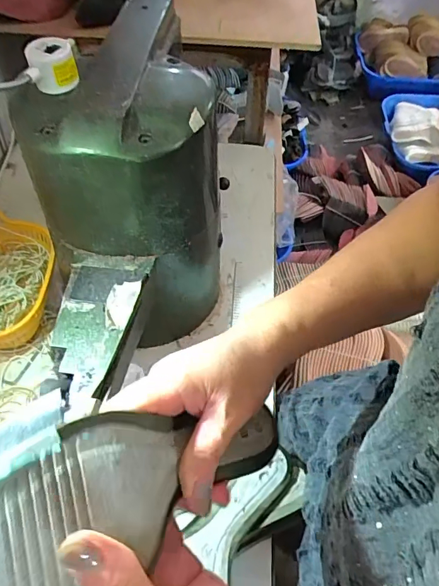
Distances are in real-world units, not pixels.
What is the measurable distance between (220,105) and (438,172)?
119.4cm

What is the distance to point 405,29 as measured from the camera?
2158mm

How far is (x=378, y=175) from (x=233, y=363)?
5.580 ft

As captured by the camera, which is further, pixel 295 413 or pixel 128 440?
pixel 295 413

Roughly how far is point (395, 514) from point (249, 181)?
728mm

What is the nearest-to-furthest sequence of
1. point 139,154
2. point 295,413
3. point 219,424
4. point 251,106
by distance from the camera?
point 219,424 < point 139,154 < point 295,413 < point 251,106

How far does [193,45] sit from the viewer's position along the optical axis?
29.74 inches

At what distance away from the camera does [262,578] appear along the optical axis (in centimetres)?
49.4

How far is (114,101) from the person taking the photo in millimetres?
389

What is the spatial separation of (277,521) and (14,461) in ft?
1.148

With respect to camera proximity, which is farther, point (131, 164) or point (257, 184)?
point (257, 184)

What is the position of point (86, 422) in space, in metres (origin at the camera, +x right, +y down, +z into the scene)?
(-0.065, 0.063, 0.211)

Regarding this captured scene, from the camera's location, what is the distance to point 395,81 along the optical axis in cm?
201.8

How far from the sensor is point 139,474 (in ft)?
0.693

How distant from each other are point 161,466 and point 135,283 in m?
0.251

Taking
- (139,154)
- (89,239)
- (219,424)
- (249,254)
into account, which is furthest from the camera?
(249,254)

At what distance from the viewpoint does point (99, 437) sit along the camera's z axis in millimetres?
208

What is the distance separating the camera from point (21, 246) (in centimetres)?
66.3

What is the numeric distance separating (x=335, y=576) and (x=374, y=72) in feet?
8.330

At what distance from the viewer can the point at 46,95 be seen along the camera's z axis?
404 millimetres

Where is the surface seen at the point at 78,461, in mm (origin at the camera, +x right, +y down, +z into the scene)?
(-65, 78, 201)

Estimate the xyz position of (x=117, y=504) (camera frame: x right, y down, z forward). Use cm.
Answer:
(-4.7, 9.7, 19.9)

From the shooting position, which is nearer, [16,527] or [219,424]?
[16,527]
